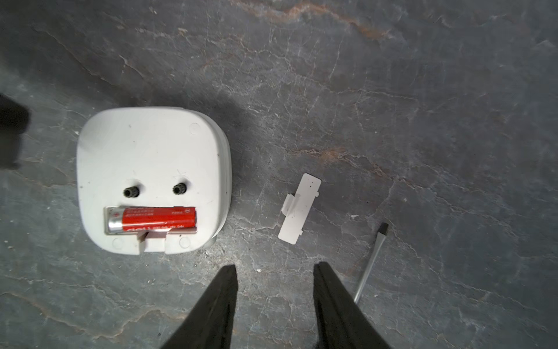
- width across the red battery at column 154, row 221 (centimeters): 1.4
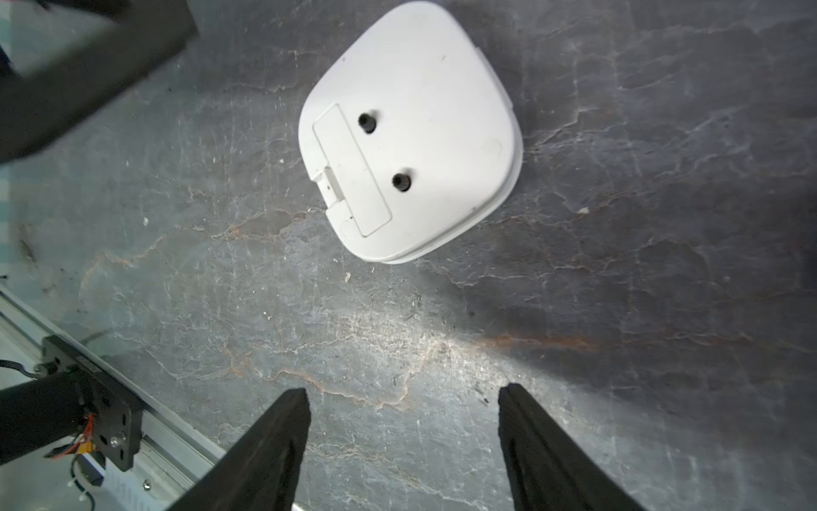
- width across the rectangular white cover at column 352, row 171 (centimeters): 1.8
